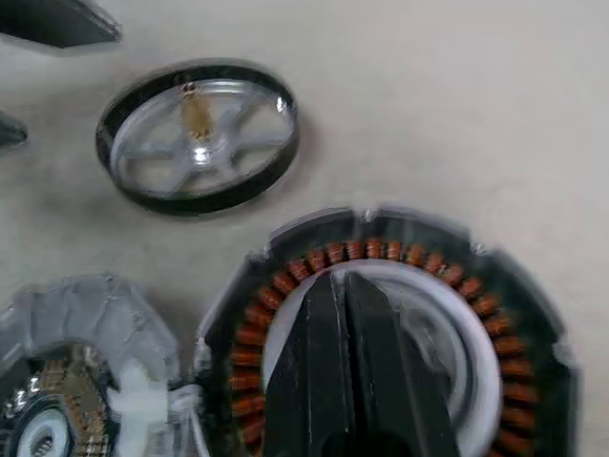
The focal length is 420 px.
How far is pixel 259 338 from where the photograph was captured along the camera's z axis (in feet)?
0.362

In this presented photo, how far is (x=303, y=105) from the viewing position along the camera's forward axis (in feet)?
0.665

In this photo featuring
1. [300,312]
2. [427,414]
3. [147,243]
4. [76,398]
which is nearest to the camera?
[427,414]

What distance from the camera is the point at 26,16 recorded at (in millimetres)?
156

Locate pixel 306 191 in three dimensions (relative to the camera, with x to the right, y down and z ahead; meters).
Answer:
(0.001, -0.015, 0.167)

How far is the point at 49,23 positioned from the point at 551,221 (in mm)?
206

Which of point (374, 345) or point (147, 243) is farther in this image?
point (147, 243)

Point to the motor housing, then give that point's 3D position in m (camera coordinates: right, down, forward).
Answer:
(530, 320), at (0.058, 0.024, 0.108)

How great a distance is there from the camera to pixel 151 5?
0.923ft

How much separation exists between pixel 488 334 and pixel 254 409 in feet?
0.203

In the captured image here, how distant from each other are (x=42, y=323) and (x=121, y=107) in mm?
105

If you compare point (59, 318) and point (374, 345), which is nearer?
point (374, 345)

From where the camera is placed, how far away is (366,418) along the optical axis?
2.41 inches

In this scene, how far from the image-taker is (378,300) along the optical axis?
0.084 m

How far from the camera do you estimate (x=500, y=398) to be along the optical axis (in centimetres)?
9.9

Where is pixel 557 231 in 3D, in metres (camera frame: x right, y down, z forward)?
(0.089, 0.001, 0.148)

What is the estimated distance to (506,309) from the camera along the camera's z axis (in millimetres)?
111

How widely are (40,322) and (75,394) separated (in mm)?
26
